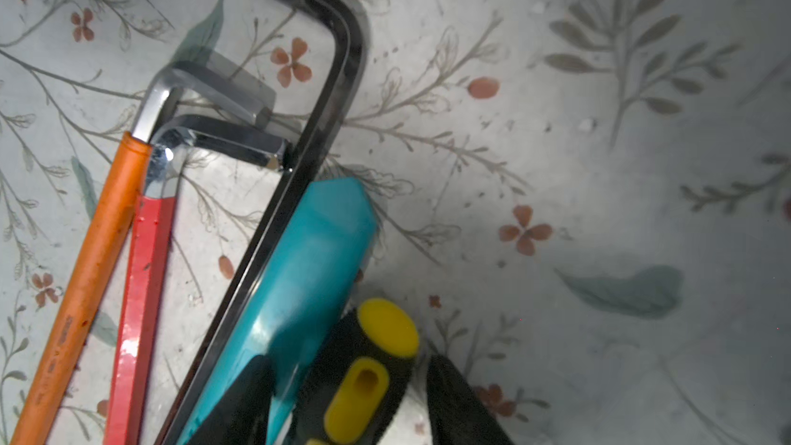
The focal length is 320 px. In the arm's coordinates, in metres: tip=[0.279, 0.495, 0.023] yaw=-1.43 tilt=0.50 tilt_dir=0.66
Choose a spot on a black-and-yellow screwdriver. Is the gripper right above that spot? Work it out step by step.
Black-and-yellow screwdriver: pixel (358, 387)
Going straight down, the gripper lands at: (346, 374)
Offset right in the image ≈ 0.006 m
Offset up in the image ≈ 0.005 m, after correcting for the viewing angle (in raw pixels, the point is below the landing spot)
Image right, in the arm's axes = (cos(yaw), sin(yaw)) = (cos(-1.43), sin(-1.43)) = (0.140, -0.990)
Image up, in the arm's axes = (-sin(yaw), cos(yaw)) = (0.990, 0.140)
Move = offset right · image right + offset up · image up = 0.006 · (0.140, -0.990) + 0.005 · (0.990, 0.140) = (0.006, -0.005) m
New position = tip + move = (0.279, 0.495) + (0.006, -0.005) = (0.285, 0.490) m
Distance to move = √(0.006² + (-0.005)²) = 0.008 m
Lined up (within 0.02 m)? 0.008 < 0.02, so yes
